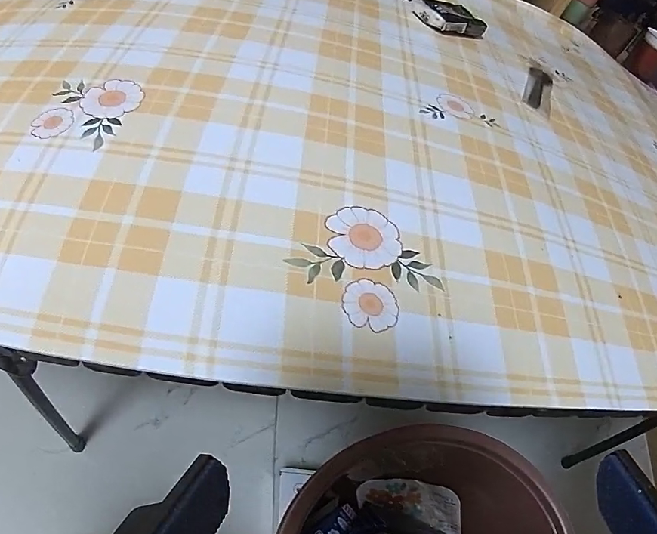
**Question:** The surface at (x=417, y=38) and the surface at (x=290, y=290): which is further from the camera? Tell me briefly.
**Answer:** The surface at (x=417, y=38), by depth.

**Question:** If you measured from the camera, would the surface at (x=339, y=141) or the surface at (x=143, y=381) be closer? Answer in a sentence.
**Answer:** I'd say the surface at (x=339, y=141).

**Question:** distance camera the surface at (x=183, y=300)
Tell me briefly.
**Answer:** Close to 18.6 centimeters.

**Question:** Does the surface at (x=546, y=54) sit beyond the 20 centimeters mark from the camera?
**Answer:** Yes

**Question:** Using depth, how far is the surface at (x=183, y=300) from the surface at (x=391, y=322)? Tell me briefly.
**Answer:** About 9.1 centimeters.

**Question:** Next, the distance between the surface at (x=339, y=141) and the surface at (x=546, y=54). Tell me briefly.
**Answer:** approx 39.1 centimeters

**Question:** I'd like to know the distance between the surface at (x=417, y=38) and the surface at (x=143, y=381). Tell me briefly.
**Answer:** Roughly 57.7 centimeters in a straight line.

**Question:** The surface at (x=391, y=322) — depth? Tell me briefly.
**Answer:** About 20.6 centimeters from the camera.

